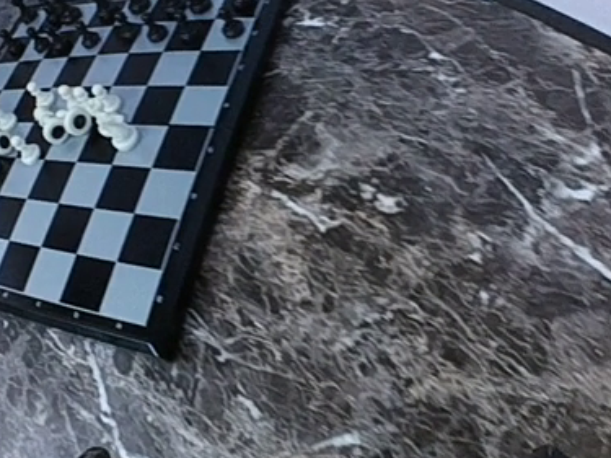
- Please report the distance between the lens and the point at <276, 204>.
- about 32.3 cm
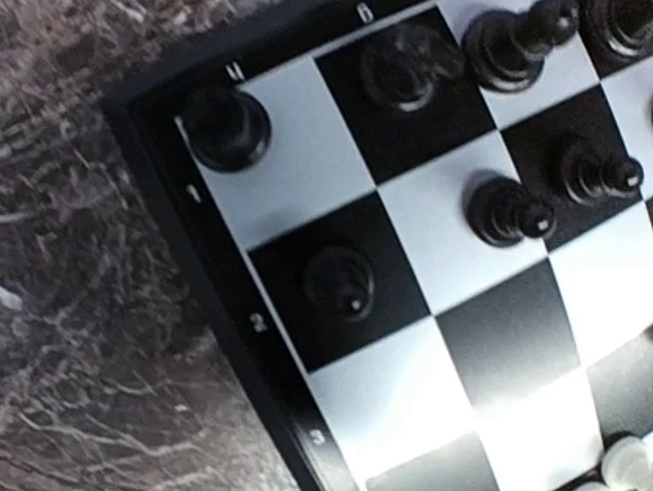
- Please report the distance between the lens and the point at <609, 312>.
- about 12.4 cm
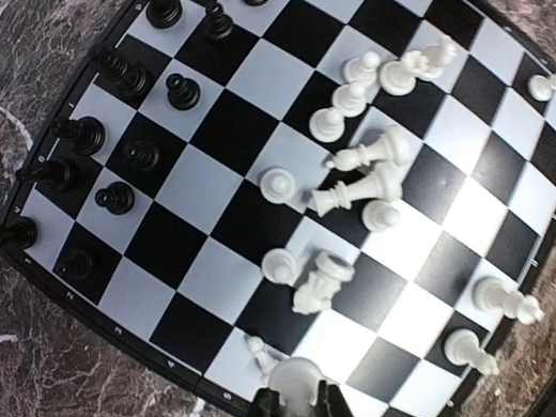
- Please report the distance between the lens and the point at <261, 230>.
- about 17.0 cm
